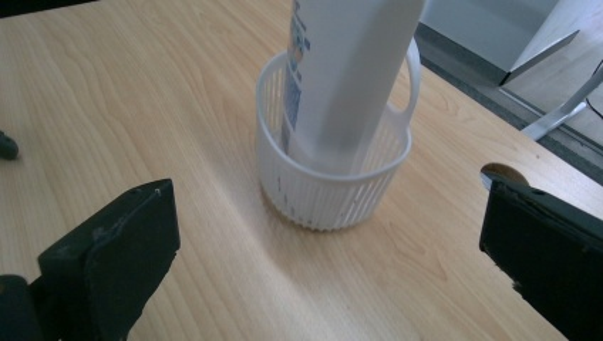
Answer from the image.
* **the spot at x=70, y=166 → the spot at x=428, y=24 length (mm):** 1677
* **the spot at x=70, y=166 camera depth (mm):** 280
* **range to the spot at x=428, y=24 (mm):** 1533
* **nearest to cam (the spot at x=545, y=169|the spot at x=562, y=17):** spot at x=545, y=169
* **measured depth of the spot at x=323, y=128 (mm):** 191
* **viewer distance to the spot at x=448, y=132 (mm):** 344
